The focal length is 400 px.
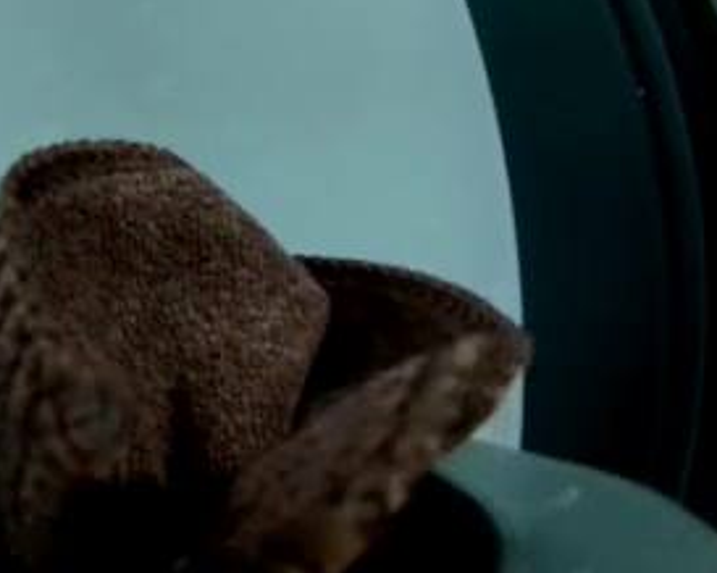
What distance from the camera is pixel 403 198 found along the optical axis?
13.3 centimetres

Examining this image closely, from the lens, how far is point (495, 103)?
0.470 ft

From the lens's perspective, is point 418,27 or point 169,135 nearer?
point 169,135

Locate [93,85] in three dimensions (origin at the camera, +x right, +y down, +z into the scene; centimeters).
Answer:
(-7.7, -6.0, 9.1)

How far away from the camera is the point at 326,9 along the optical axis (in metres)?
0.117

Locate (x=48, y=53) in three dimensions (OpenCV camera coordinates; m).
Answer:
(-0.092, -0.072, 0.083)

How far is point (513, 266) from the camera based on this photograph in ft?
0.497

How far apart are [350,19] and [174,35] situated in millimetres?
61

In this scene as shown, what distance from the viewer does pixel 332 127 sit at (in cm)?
12.2

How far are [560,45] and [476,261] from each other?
73 mm

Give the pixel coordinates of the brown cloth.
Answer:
(151, 369)

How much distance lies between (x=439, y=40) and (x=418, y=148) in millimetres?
43

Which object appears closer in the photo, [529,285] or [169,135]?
[169,135]

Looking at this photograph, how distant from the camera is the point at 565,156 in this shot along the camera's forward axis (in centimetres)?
12.4

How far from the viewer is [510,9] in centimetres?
12.1

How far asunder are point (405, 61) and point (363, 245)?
0.066 metres

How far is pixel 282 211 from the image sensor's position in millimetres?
118
